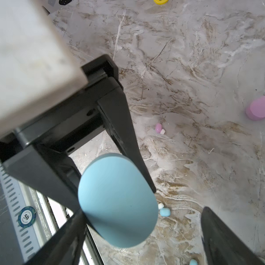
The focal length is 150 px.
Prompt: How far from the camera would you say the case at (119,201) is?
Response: 0.092 m

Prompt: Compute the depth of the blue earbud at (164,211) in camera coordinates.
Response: 0.295 m

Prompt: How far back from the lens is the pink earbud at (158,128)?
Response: 0.337 m

